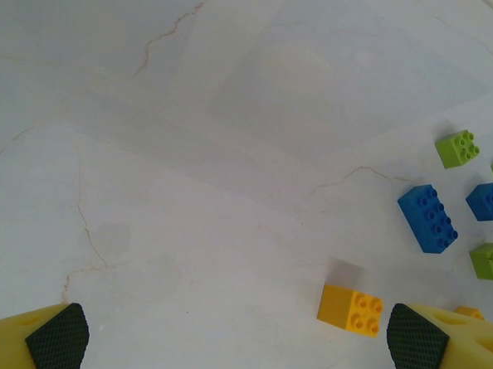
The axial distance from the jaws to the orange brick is 12.2 cm.
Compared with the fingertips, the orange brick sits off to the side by 8.9 cm to the right.
